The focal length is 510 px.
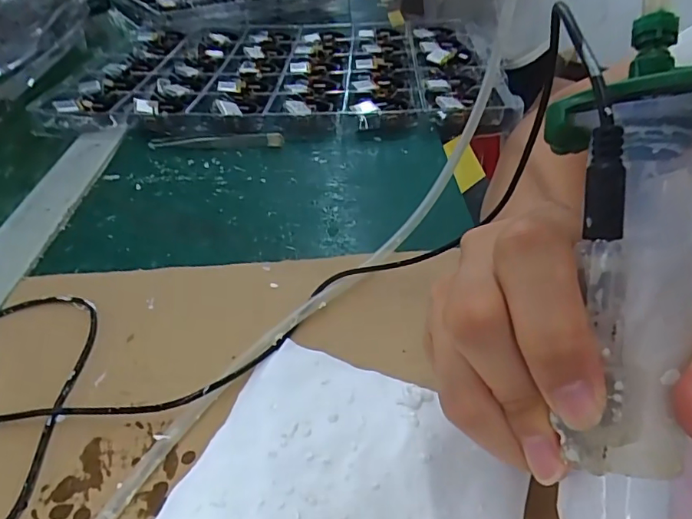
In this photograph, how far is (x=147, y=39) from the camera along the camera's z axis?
63.4cm

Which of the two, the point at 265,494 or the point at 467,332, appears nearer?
the point at 467,332

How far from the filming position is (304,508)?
186mm

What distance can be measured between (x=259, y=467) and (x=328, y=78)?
0.428 m

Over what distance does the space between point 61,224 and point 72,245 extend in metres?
0.027

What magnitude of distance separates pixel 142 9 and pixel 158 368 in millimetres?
688

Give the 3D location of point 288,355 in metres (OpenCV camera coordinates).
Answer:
(-0.027, 0.046, 0.244)

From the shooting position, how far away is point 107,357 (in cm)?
25.2

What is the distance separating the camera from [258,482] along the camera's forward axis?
195 millimetres

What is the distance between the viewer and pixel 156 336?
26.4 cm

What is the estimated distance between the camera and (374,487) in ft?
0.629

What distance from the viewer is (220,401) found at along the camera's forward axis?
227 millimetres

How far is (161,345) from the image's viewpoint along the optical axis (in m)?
0.260

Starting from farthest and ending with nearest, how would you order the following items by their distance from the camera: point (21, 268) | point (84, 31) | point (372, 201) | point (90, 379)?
point (84, 31)
point (372, 201)
point (21, 268)
point (90, 379)

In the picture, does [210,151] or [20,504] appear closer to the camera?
[20,504]

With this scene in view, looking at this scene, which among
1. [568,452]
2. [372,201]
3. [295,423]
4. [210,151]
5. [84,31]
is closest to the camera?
[568,452]

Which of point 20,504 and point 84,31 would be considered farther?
point 84,31

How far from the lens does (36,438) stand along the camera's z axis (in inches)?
8.43

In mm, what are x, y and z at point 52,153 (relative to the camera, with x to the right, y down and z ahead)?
(-316, -114, 549)

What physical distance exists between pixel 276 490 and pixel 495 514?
0.079 meters

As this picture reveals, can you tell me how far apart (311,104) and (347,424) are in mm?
348

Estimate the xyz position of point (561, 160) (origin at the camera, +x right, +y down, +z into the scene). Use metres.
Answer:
(0.120, -0.055, 0.289)

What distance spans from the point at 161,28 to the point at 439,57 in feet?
1.208
